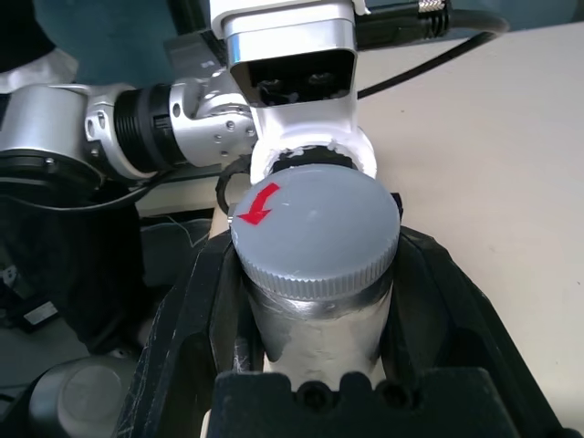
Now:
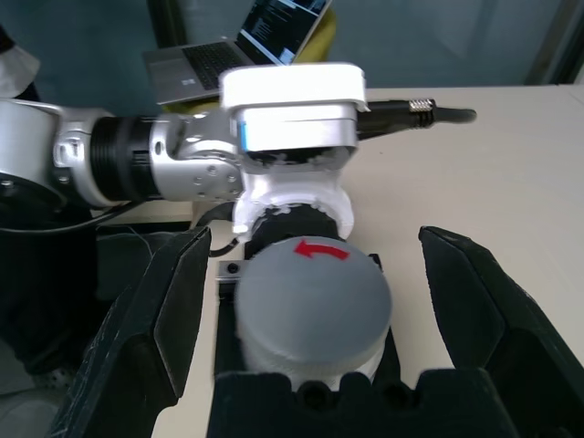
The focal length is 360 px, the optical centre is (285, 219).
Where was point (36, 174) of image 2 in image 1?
[72, 151]
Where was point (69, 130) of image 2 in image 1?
[95, 105]
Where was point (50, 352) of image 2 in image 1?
[108, 335]
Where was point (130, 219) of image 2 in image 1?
[168, 208]
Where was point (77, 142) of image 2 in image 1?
[102, 115]
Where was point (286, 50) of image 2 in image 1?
hidden
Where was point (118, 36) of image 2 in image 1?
[139, 29]
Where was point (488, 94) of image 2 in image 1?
[523, 38]
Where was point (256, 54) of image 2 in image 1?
hidden
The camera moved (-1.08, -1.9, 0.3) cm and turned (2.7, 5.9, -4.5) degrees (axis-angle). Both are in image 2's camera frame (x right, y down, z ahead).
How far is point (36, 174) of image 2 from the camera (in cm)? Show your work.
Match in image 1: (72, 151)
Lens distortion: small
Without the rotation = (72, 151) rotated by (-2.7, -5.9, 4.5) degrees = (27, 145)
Disparity in y = 145 - 174 = -29 px
Pixels from centre = 145 - 219 = -74 px
Depth = (focal length * move down - pixels from centre * move ahead) / disparity = (360 * (-1.9) - (-74) * 0.3) / (-29) = (-684 - (-22.2)) / (-29) = -661.8 / (-29) = 22.8 cm
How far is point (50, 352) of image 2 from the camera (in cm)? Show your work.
Match in image 1: (108, 335)
Lens distortion: small
Without the rotation = (108, 335) rotated by (-2.7, -5.9, 4.5) degrees = (46, 345)
Disparity in y = 345 - 352 = -7 px, too small to triangulate
Depth: about 87.4 cm
